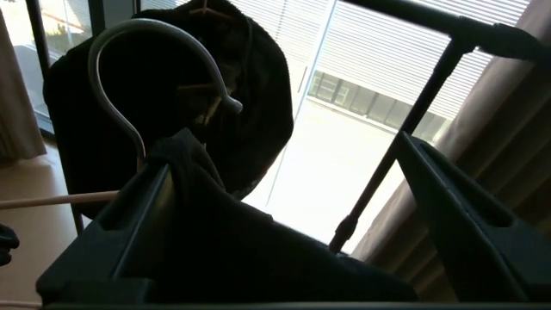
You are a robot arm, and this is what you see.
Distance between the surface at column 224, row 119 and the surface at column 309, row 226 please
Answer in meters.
1.095 m

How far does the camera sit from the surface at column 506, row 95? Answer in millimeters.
619 mm

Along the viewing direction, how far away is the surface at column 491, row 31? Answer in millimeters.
372 mm

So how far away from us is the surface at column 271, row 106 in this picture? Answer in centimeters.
67.5 cm

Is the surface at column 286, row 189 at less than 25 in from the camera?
no

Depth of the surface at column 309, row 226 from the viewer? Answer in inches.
61.2 in

